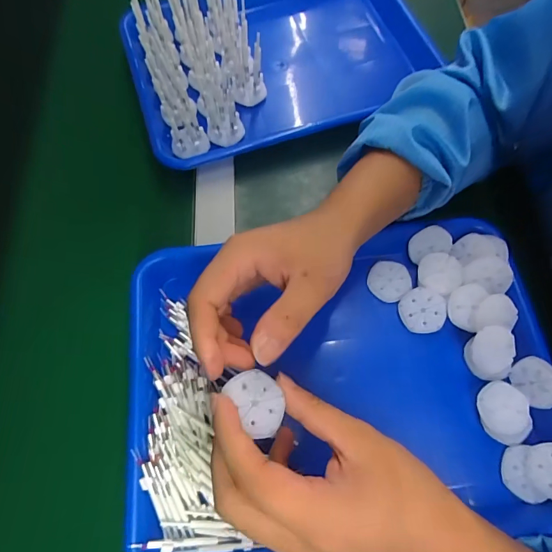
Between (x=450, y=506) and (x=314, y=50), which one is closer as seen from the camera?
(x=450, y=506)

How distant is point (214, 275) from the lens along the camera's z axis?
9.44 inches

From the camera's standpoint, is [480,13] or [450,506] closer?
[450,506]

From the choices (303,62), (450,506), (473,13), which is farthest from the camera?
(473,13)

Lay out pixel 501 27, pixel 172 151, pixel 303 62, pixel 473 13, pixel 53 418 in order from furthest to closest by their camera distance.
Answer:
1. pixel 473 13
2. pixel 53 418
3. pixel 303 62
4. pixel 172 151
5. pixel 501 27

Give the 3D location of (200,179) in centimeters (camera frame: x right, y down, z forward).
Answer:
(-8.0, -10.2, 41.2)

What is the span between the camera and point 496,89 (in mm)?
315

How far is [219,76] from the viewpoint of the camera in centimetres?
44.5

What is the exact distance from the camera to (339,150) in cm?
42.9

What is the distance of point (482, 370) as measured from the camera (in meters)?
0.312

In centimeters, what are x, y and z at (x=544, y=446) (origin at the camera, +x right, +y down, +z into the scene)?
(19.8, 12.6, 28.8)

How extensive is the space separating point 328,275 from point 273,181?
186 mm

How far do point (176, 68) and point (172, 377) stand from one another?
0.333 m

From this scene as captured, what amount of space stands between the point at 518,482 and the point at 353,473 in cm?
16.8

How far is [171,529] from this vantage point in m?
0.276

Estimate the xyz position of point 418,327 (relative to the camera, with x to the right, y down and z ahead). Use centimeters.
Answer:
(12.3, 4.4, 33.6)

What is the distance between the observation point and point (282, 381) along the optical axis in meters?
0.243

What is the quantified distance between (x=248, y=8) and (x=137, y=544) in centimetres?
56.6

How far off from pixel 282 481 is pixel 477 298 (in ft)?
0.749

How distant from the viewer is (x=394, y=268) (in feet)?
1.172

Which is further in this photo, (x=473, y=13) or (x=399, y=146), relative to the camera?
(x=473, y=13)

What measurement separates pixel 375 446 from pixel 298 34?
0.484 m

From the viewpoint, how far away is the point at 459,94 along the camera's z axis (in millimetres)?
316
